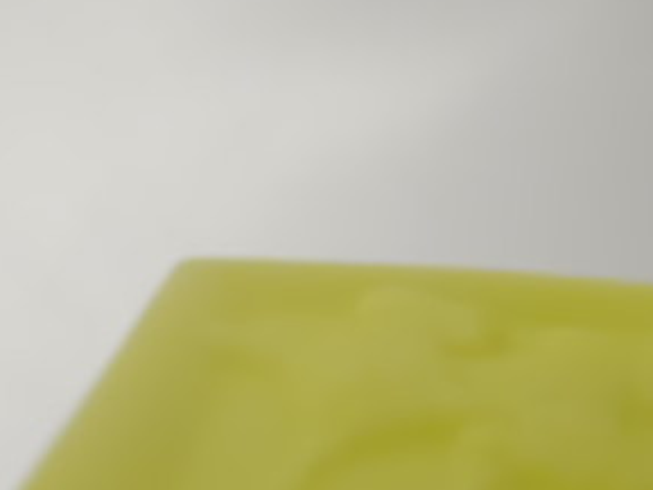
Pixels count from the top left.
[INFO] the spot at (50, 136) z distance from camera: 13.5 inches.
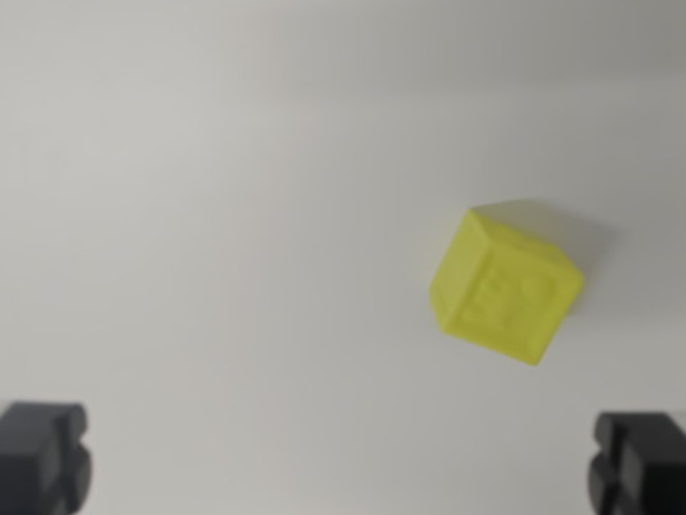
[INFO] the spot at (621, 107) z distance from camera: 13.6 inches.
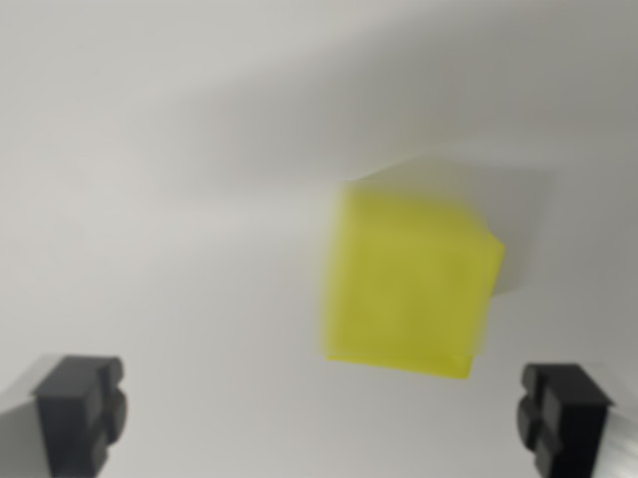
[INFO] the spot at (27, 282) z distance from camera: 9.3 inches.
